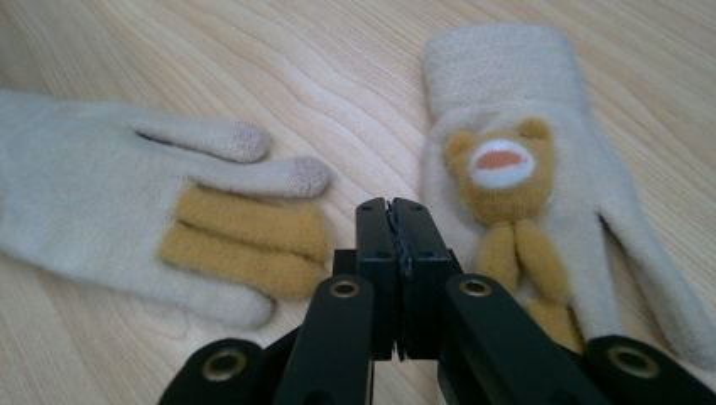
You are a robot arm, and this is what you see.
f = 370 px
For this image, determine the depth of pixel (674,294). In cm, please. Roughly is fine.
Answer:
14
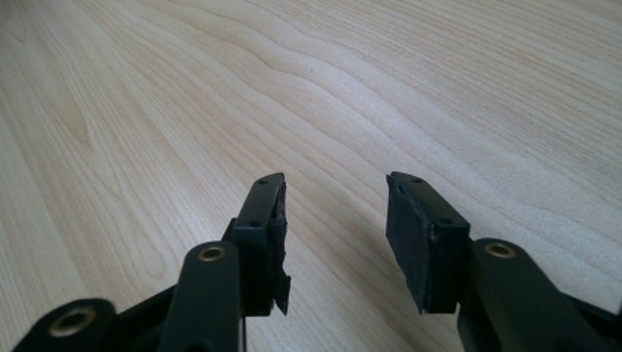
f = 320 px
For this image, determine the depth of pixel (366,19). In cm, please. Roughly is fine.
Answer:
17
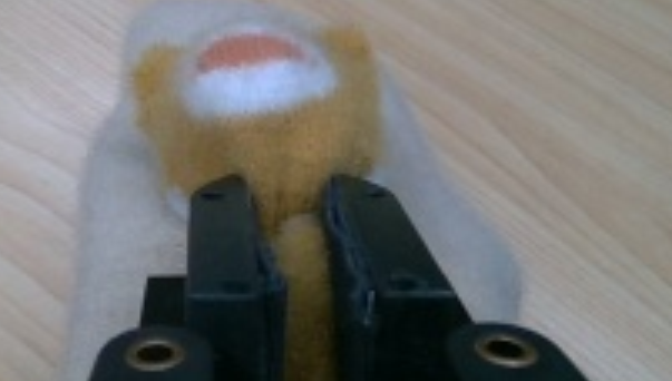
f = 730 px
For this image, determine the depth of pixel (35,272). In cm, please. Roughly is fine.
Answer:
19
